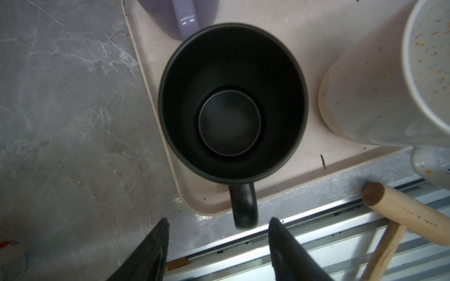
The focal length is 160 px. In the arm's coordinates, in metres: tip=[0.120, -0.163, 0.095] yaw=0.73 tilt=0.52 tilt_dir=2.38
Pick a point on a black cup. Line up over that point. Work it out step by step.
Black cup: pixel (231, 102)
Where the gripper would land: (221, 189)
Error right in the picture ~ 0.012 m
Error up in the picture ~ 0.090 m
Picture right, in the arm's axes = (cos(yaw), sin(yaw)) = (cos(0.73), sin(0.73)) = (0.745, 0.667)
Picture up, in the arm's axes = (-sin(yaw), cos(yaw)) = (-0.667, 0.745)
Move = error right * picture right + error up * picture up = 0.012 * (0.745, 0.667) + 0.090 * (-0.667, 0.745) = (-0.051, 0.075) m
Target = tip + move = (0.120, -0.163) + (-0.051, 0.075) = (0.069, -0.088) m
Distance to move = sqrt((-0.051)**2 + 0.075**2) = 0.091 m
Lined up to begin with (within 0.02 m)? 0.091 >= 0.02, so no
